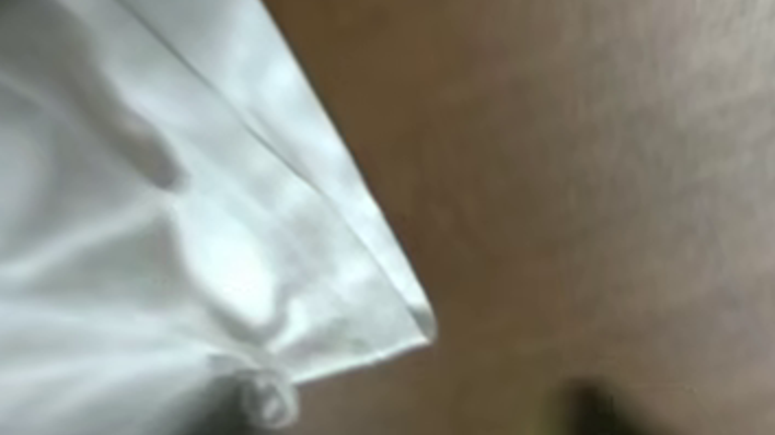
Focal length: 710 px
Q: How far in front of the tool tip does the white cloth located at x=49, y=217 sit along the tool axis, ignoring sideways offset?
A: Approximately 6 cm.
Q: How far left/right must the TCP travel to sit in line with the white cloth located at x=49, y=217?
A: Left by 8 cm.
